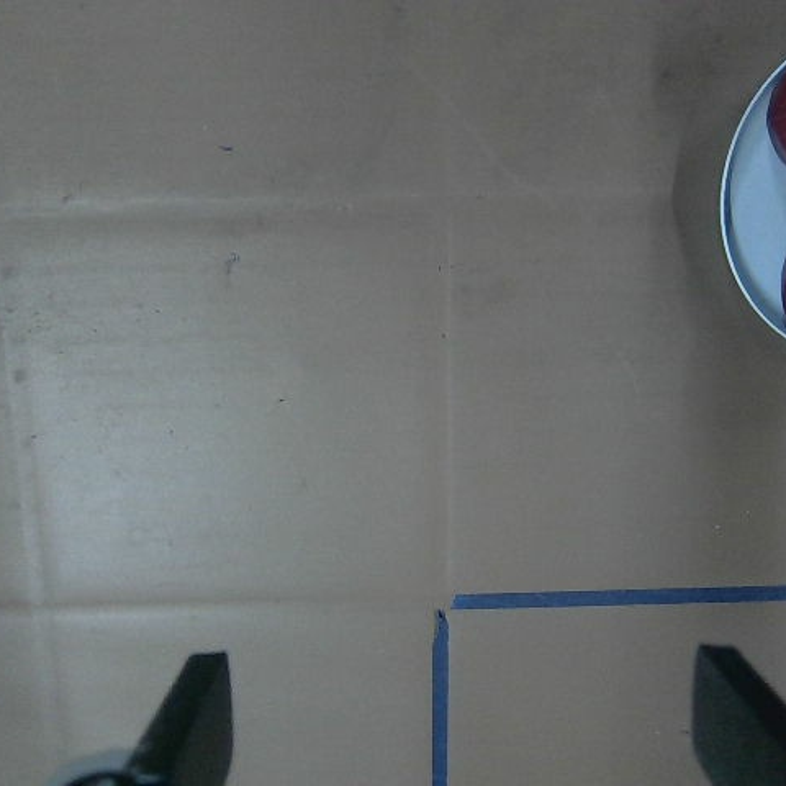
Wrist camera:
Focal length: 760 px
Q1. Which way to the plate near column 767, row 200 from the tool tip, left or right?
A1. Right

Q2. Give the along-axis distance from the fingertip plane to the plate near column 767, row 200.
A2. 0.268 meters

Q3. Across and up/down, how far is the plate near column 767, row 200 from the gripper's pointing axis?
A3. 0.188 meters to the right / 0.140 meters up

